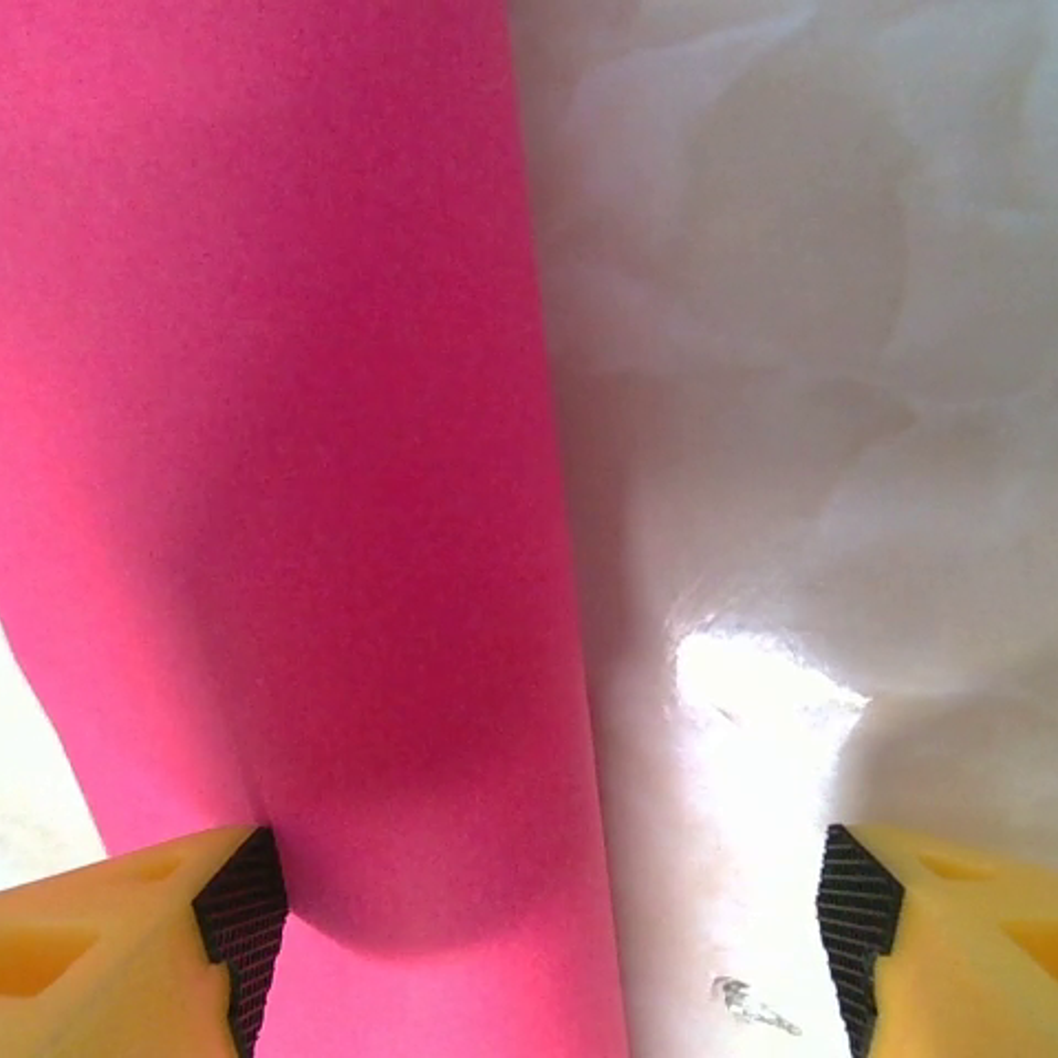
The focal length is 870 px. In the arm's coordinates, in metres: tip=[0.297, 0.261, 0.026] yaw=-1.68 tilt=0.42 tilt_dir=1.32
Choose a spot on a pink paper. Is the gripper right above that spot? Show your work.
Pink paper: pixel (186, 258)
Where the gripper would land: (596, 792)
Offset right in the image: about -0.040 m
Offset up in the image: about 0.062 m
Image right, in the arm's axes = (cos(yaw), sin(yaw)) = (cos(-1.68), sin(-1.68)) = (-0.109, -0.994)
Image up, in the arm's axes = (-sin(yaw), cos(yaw)) = (0.994, -0.109)
Move = offset right * image right + offset up * image up = -0.040 * (-0.109, -0.994) + 0.062 * (0.994, -0.109) = (0.066, 0.033) m
Target = tip + move = (0.297, 0.261) + (0.066, 0.033) = (0.363, 0.294) m
Distance to move = sqrt(0.066^2 + 0.033^2) = 0.074 m
Lined up (within 0.02 m)? 0.074 >= 0.02, so no
